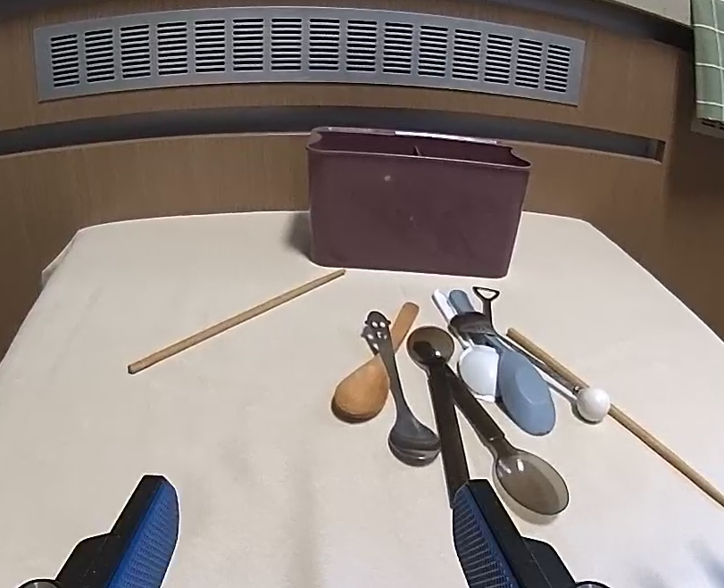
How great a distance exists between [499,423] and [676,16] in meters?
0.548

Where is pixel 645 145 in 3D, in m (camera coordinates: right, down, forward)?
(0.370, -0.197, 0.630)

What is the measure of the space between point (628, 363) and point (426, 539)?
0.234 meters

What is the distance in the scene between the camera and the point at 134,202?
1.801 ft

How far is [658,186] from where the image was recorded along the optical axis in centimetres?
65.3

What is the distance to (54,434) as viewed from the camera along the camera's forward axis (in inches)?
10.84

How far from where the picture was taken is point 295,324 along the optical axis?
398 millimetres

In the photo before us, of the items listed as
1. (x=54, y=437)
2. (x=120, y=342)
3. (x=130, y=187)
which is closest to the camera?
(x=54, y=437)

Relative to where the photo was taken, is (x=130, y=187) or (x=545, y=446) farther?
(x=130, y=187)

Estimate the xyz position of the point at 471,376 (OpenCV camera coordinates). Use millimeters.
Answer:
(71, 52, 346)

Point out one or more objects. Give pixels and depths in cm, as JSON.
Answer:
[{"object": "maroon utensil bin", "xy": [414, 208], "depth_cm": 45.2}, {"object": "long dark ladle", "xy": [517, 476], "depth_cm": 27.0}, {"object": "cloth-covered table", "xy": [222, 542], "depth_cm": 22.7}, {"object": "grey spoon", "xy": [405, 418], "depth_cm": 31.4}, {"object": "vent grille", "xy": [312, 47], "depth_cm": 51.0}, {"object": "wooden spoon", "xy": [370, 377], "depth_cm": 33.2}]

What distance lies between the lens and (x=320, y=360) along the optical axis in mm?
360

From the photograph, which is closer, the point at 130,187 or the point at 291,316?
the point at 291,316

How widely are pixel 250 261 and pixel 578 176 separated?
0.408 metres

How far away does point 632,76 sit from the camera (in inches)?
22.70

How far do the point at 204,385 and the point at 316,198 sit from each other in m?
0.194

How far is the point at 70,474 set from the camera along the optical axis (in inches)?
9.88

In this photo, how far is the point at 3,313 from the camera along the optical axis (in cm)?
57.0
